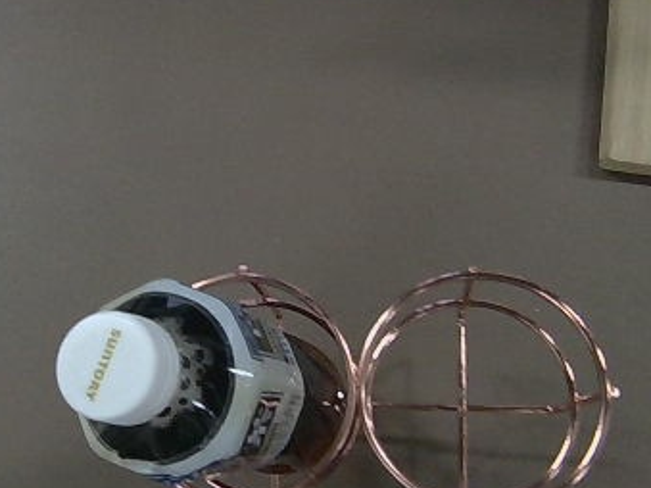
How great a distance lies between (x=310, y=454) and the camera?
420 millimetres

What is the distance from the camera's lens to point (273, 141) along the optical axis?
1.691 ft

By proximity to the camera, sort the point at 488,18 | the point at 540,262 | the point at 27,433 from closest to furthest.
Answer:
the point at 27,433 < the point at 540,262 < the point at 488,18

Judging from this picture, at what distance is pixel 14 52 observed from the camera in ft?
1.726

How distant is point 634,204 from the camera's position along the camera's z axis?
51.0 centimetres

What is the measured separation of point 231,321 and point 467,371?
208 millimetres

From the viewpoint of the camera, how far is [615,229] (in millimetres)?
506

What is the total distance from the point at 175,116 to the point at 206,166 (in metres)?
0.036

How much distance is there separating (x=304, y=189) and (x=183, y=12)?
134mm

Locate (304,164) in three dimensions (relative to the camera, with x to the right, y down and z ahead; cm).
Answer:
(-1.2, -4.5, 51.2)

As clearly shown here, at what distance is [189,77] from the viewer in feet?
1.721

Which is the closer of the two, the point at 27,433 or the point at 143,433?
the point at 143,433

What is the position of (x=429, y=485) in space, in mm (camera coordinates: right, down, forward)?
(53, 125, 469)

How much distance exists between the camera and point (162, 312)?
11.99 inches

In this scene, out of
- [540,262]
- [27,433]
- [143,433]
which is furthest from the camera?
[540,262]

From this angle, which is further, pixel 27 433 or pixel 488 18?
pixel 488 18

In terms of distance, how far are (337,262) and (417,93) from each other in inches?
4.35

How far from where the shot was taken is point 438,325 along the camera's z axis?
490 millimetres

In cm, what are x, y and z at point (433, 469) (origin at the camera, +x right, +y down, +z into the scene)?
(5.5, 11.7, 47.1)

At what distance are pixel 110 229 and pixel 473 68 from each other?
228 millimetres

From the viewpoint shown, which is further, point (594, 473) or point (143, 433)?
point (594, 473)

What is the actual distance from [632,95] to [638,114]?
0.012 metres

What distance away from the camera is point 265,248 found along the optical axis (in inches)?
19.65
